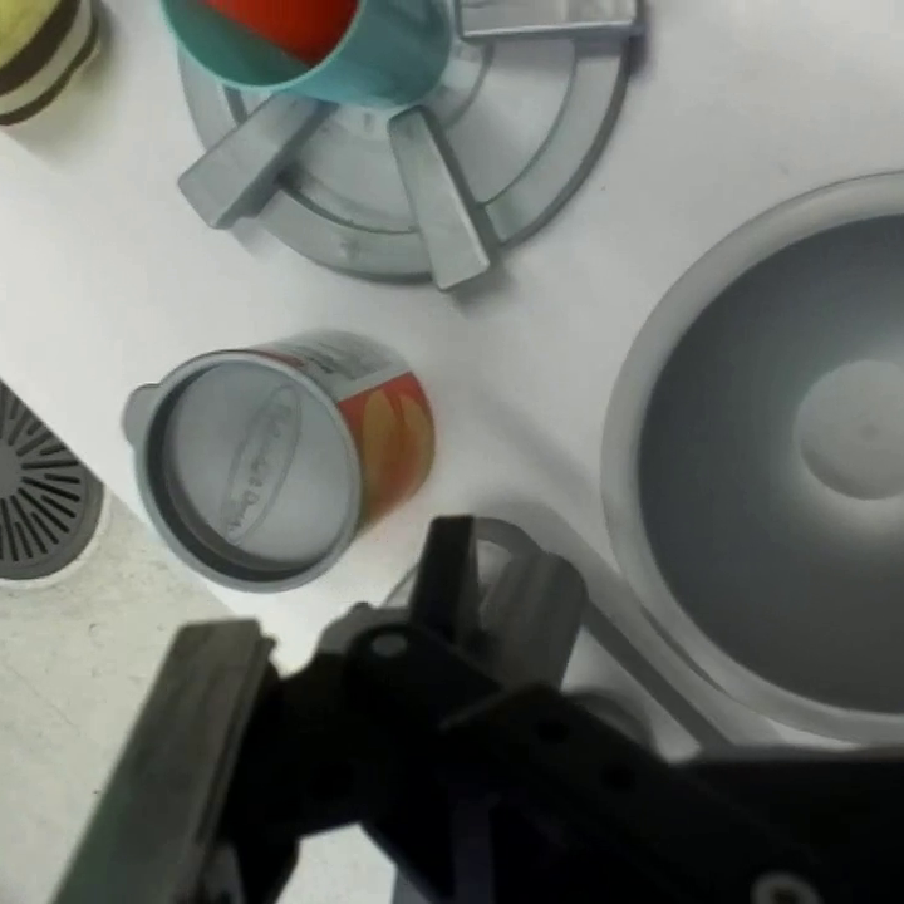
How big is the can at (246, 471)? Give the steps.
True size ~ 8.4 cm
Opposite edges: (142, 498), (432, 424)
Size in pixels = sqrt((432 - 142)**2 + (498 - 424)**2) = 299 px
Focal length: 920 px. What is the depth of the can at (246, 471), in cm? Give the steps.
Depth = focal length * true size / size in pixels = 920 * 8.4 / 299 = 25.8 cm
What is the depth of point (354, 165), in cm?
27.9
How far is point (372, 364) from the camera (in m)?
0.28
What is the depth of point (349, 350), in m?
0.28
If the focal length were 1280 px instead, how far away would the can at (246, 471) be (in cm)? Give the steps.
Depth = focal length * true size / size in pixels = 1280 * 8.4 / 299 = 36.0 cm
